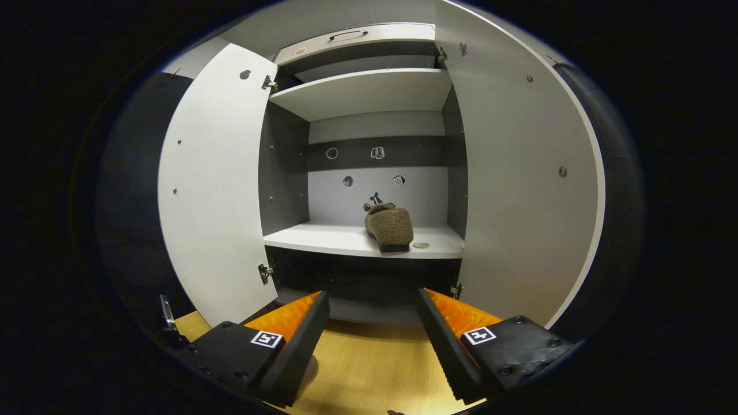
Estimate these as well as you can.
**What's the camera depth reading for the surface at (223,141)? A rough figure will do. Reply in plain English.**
The surface at (223,141) sits about 27 cm away.

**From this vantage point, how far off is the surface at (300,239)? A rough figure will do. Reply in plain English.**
About 42 cm from the camera.

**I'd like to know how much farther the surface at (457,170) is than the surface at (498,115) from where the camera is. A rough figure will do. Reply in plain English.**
Approximately 26 cm.

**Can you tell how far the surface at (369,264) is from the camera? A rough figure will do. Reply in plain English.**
It's roughly 63 cm from the lens.

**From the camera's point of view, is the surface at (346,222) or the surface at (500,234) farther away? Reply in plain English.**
That would be the surface at (346,222).

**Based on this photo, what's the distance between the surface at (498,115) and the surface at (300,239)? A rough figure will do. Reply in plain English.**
Somewhere around 48 cm.

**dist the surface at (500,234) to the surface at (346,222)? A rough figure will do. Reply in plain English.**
Best guess: 49 cm.

